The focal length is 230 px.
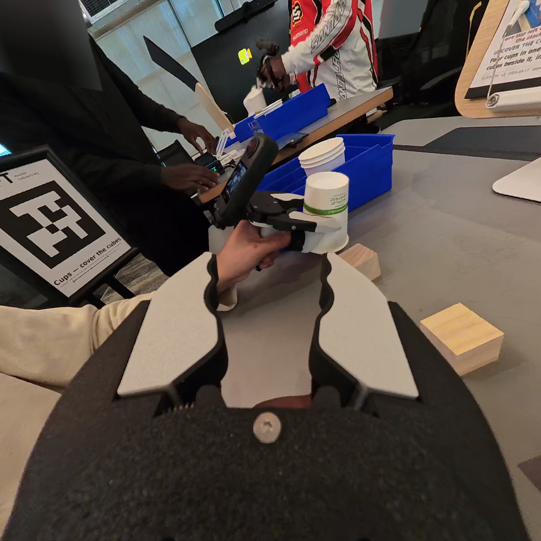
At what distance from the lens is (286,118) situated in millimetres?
857

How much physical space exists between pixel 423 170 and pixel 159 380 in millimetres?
592

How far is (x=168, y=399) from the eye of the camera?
0.198ft

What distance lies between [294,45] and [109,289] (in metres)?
3.09

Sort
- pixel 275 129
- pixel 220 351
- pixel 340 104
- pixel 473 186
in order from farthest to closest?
pixel 340 104
pixel 275 129
pixel 473 186
pixel 220 351

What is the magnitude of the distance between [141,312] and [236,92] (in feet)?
13.74

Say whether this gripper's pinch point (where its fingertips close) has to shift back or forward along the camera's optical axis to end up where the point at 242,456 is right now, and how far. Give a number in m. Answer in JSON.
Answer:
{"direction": "back", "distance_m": 0.099}

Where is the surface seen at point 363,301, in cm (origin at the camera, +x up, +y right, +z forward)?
(-1.2, 3.7, 9.0)

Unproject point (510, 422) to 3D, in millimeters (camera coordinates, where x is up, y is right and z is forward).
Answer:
(-111, 174, 165)

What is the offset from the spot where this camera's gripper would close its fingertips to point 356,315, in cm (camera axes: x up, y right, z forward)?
(-2.6, 3.2, -6.0)

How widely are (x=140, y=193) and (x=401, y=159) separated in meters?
0.74

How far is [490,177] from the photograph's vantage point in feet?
1.22

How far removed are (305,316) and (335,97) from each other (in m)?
1.23

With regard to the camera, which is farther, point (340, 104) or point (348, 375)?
point (340, 104)

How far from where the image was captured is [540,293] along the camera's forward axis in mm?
218

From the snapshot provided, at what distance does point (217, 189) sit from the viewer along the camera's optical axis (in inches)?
31.27

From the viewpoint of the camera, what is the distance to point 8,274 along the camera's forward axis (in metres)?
1.79

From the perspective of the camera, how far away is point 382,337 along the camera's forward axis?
2.95 inches

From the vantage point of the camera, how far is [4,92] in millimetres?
498

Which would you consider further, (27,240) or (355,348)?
(27,240)

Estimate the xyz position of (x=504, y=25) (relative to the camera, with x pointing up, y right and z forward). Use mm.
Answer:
(282, 270, 261)

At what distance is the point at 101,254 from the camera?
1.930 ft

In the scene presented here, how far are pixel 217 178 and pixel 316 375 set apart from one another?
80.0cm

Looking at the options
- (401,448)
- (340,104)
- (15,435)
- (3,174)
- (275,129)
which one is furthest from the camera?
(340,104)

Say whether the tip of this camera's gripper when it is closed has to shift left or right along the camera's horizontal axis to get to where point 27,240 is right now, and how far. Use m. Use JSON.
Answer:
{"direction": "left", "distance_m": 0.508}

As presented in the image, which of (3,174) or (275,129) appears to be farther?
(275,129)

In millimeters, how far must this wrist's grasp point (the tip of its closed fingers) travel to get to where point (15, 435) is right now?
355
